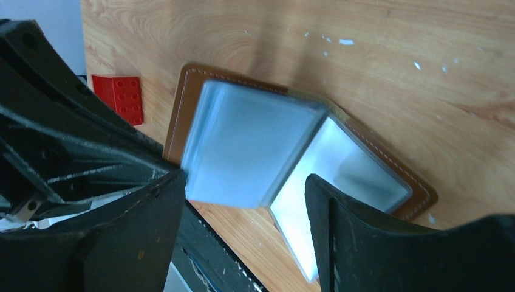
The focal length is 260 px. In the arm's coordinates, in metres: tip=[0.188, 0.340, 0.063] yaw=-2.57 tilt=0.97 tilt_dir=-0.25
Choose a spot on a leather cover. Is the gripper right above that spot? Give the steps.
Leather cover: pixel (197, 73)
Where the gripper would land: (269, 167)
Offset right in the image ≈ -0.009 m
Offset up in the image ≈ 0.057 m
Image right, in the arm's axes = (cos(yaw), sin(yaw)) = (cos(-2.57), sin(-2.57)) = (-0.841, -0.541)
Image up, in the arm's axes = (-sin(yaw), cos(yaw)) = (0.541, -0.841)
Move = offset right × image right + offset up × image up = -0.009 × (-0.841, -0.541) + 0.057 × (0.541, -0.841) = (0.038, -0.043) m
Target = tip + move = (0.188, 0.340) + (0.038, -0.043) = (0.226, 0.297) m
Distance to move = √(0.038² + (-0.043)²) = 0.057 m
Lined up (within 0.02 m)? 0.057 ≥ 0.02, so no
